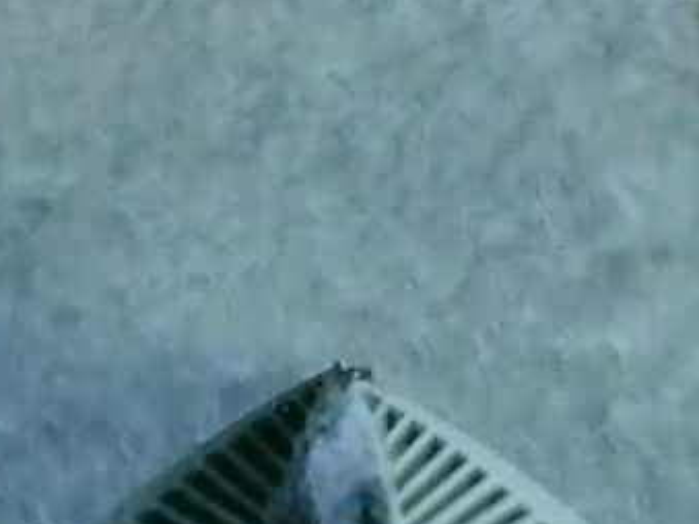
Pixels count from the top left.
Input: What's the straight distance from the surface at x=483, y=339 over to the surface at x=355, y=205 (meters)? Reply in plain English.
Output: Best guess: 0.039 m.
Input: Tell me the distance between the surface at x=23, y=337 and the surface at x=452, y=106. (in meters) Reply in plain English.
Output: I get 0.101 m.
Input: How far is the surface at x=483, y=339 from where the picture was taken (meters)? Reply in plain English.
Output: The surface at x=483, y=339 sits about 0.169 m away.
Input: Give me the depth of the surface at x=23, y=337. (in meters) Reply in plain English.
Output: It's 0.197 m away.
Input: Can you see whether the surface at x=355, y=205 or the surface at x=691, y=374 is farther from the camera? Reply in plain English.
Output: The surface at x=355, y=205 is the farther one.
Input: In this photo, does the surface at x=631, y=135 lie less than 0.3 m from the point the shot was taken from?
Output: Yes
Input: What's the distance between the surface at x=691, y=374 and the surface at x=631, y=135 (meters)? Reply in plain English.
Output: My estimate is 0.048 m.
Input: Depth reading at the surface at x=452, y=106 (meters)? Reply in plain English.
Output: Depth: 0.190 m.
